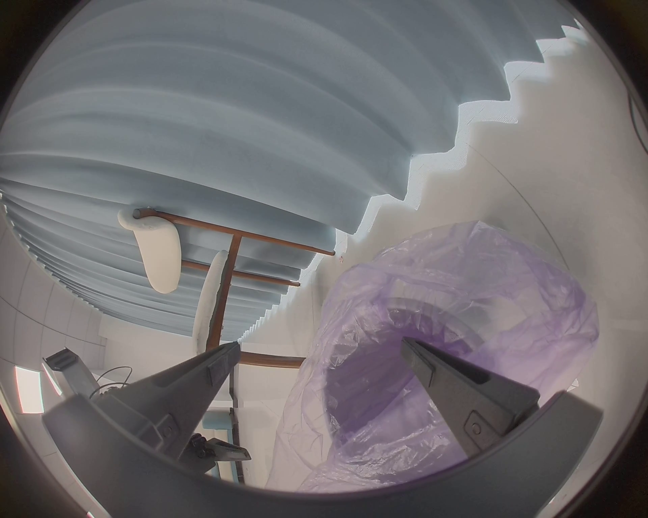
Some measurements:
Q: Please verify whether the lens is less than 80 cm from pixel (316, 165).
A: yes
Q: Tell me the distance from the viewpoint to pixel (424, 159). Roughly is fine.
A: approximately 39 cm
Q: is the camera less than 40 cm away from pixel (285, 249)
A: no
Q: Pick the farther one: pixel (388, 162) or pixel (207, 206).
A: pixel (207, 206)
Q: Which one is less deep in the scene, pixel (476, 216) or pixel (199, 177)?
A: pixel (476, 216)
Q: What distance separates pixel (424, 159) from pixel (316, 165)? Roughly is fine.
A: approximately 30 cm
